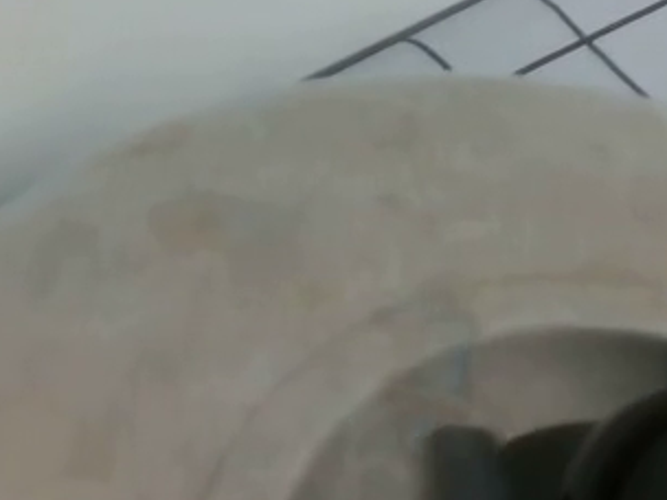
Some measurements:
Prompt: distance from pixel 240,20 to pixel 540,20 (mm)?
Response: 142 millimeters

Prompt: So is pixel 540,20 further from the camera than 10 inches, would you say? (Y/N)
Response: Y

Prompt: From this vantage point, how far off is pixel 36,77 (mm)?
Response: 391 millimeters

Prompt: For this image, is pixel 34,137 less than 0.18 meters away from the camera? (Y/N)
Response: N

